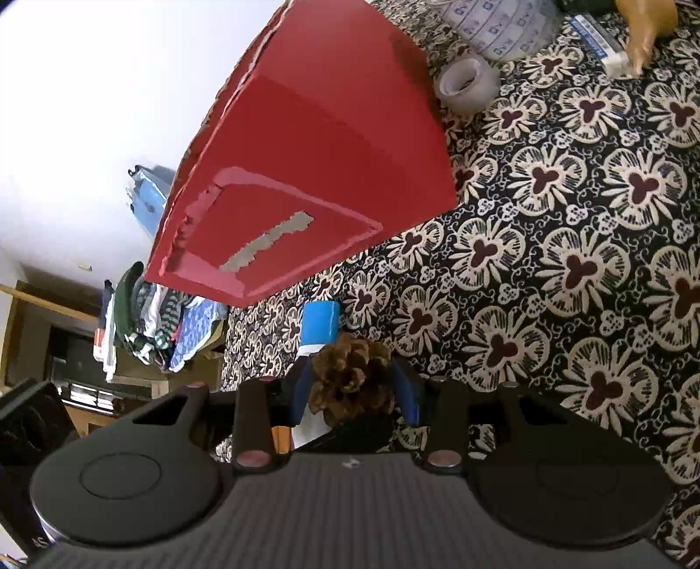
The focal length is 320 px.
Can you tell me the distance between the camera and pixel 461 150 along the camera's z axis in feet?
0.589

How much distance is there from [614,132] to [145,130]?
0.901 metres

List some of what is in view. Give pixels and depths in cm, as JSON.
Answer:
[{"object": "tape roll", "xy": [466, 86], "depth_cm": 18.0}, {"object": "brown pine cone", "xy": [350, 377], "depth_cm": 13.4}, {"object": "red box", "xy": [306, 175], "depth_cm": 15.3}]

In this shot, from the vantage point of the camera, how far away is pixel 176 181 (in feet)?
1.137

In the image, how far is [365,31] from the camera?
170 mm

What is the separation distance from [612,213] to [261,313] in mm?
313

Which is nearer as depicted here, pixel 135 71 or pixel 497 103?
pixel 497 103

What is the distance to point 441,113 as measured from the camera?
0.201 meters

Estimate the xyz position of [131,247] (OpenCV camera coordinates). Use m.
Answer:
(-0.962, -0.158, 1.179)

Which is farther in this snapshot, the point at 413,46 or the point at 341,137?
the point at 413,46

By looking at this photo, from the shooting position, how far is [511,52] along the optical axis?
0.499 ft

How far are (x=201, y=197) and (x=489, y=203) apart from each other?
158 mm

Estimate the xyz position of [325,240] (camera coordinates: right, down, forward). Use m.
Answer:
(-0.018, -0.028, 0.214)

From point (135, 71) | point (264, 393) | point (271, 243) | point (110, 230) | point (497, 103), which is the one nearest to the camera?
point (264, 393)

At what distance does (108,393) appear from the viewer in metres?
3.069

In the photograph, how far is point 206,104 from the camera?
600 mm

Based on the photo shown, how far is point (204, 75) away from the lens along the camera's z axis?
529mm

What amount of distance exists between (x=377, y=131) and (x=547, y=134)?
0.290 feet
